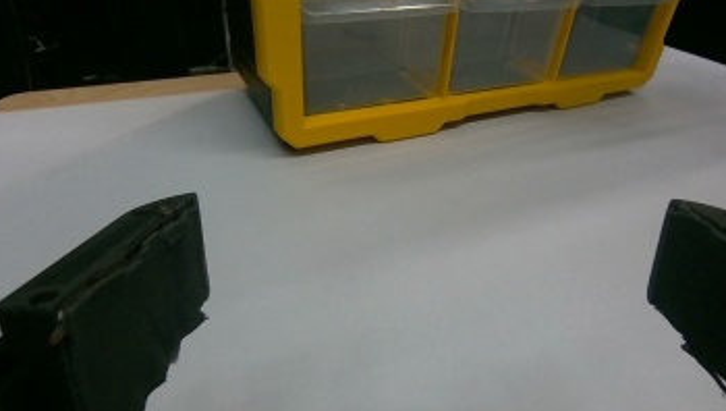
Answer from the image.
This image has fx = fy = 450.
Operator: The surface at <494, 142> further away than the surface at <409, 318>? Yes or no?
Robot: yes
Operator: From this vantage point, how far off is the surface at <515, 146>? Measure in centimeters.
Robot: 35.3
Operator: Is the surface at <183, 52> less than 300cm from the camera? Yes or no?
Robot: yes
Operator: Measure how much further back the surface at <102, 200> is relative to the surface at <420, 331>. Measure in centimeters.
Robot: 7.0
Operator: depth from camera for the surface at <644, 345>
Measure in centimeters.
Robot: 20.2
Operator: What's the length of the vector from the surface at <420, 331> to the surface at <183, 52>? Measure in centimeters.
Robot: 142.8
